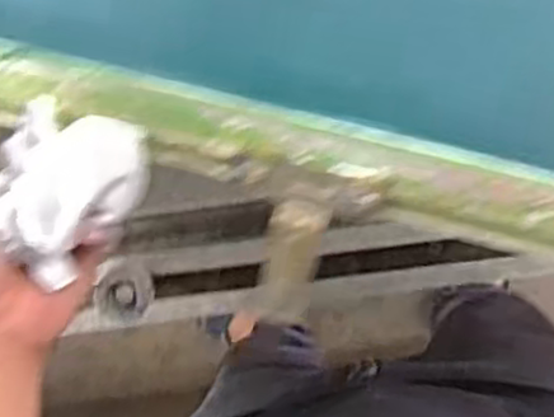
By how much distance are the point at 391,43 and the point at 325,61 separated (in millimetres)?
37

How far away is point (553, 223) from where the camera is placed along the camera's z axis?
1.605 ft

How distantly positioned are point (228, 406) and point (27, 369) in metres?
0.261

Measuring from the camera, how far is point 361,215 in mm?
506

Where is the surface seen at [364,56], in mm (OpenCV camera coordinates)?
(47, -83, 513)

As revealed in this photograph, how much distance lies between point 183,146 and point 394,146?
11.8 cm

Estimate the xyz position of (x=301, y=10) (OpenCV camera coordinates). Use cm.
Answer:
(1.3, -10.8, 51.2)

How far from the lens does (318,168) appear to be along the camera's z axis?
504 millimetres

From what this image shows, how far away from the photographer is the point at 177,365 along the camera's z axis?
5.038ft

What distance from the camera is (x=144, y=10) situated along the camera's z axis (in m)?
0.527

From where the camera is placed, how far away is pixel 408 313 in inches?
57.20

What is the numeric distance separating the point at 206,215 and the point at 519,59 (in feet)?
0.856

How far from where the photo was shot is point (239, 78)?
0.531 m

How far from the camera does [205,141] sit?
0.509 meters

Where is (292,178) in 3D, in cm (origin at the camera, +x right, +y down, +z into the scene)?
(0.8, -1.6, 51.0)

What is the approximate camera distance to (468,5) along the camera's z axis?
1.614ft

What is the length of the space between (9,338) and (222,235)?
0.227 meters
